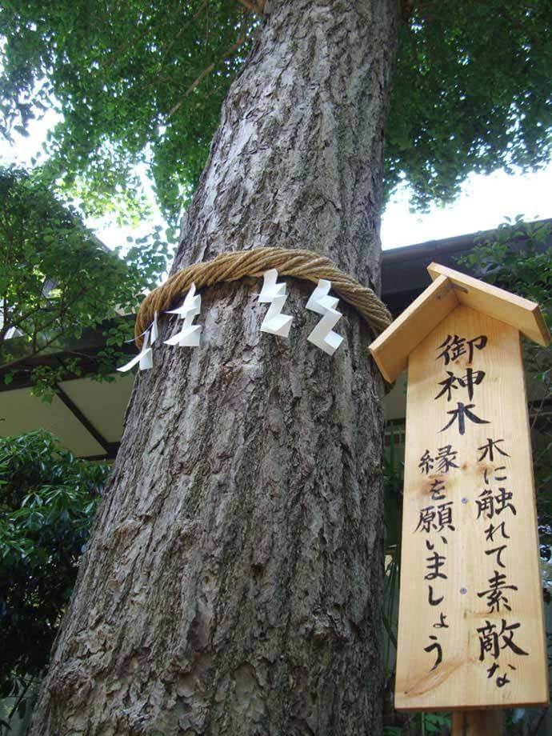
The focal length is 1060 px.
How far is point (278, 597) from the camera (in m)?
2.985
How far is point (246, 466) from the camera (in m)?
3.175
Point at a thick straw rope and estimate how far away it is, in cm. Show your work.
Pixel: (257, 267)
Opposite edges: (146, 296), (370, 289)
Span in the image = √((370 - 146)² + (296 - 289)²) = 224 px
True span ≈ 75.0 cm
Distance = focal length · true span / span in the image = 1060 · 75.0 / 224 = 354.9 cm
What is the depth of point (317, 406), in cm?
337.1
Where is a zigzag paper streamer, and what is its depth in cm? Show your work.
Pixel: (327, 319)
Opposite edges: (321, 278), (328, 354)
Span in the image = √((328 - 321)² + (354 - 278)²) = 76 px
True span ≈ 25.0 cm
Distance = focal length · true span / span in the image = 1060 · 25.0 / 76 = 348.7 cm
